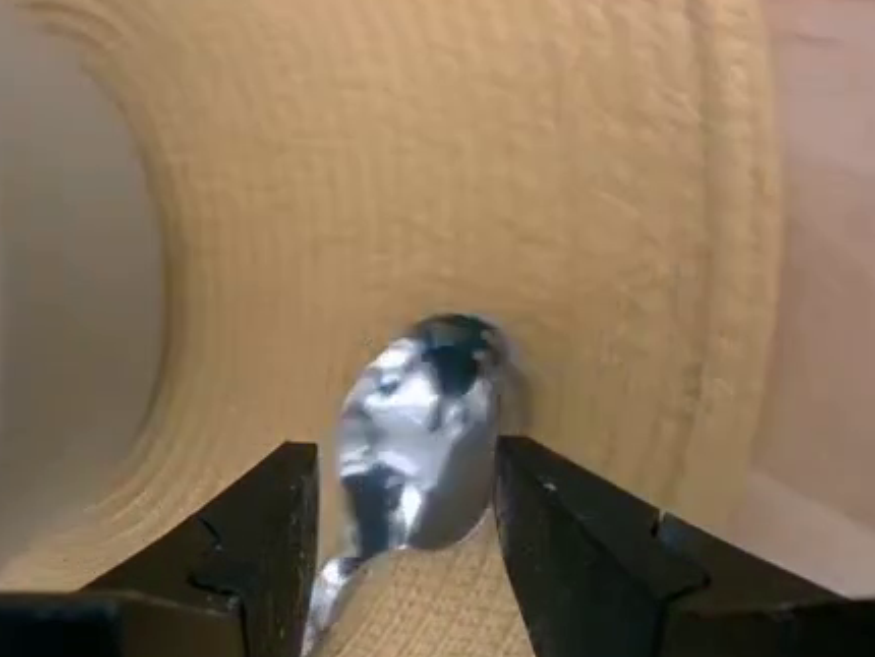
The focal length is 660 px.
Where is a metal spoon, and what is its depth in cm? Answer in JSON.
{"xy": [422, 407], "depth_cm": 11.4}
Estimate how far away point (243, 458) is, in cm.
15.2
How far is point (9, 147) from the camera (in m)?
0.11
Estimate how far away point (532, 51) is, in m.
0.12
